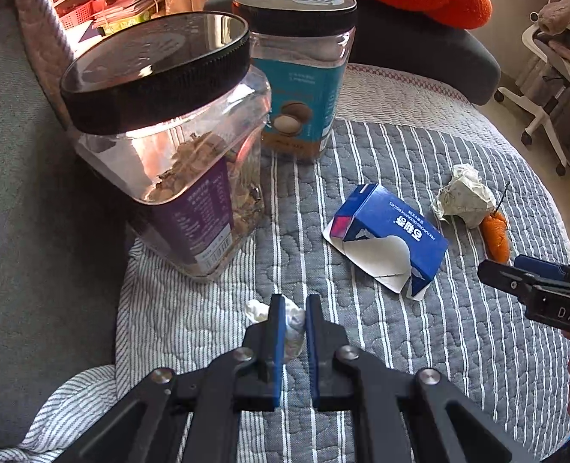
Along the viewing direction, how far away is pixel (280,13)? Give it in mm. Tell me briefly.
Estimated at 121 mm.
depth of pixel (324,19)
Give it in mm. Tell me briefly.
About 125 mm from the camera.
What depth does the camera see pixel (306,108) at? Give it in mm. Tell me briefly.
Looks like 188 mm.
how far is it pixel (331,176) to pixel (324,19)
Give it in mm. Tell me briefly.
Roughly 149 mm in a straight line.
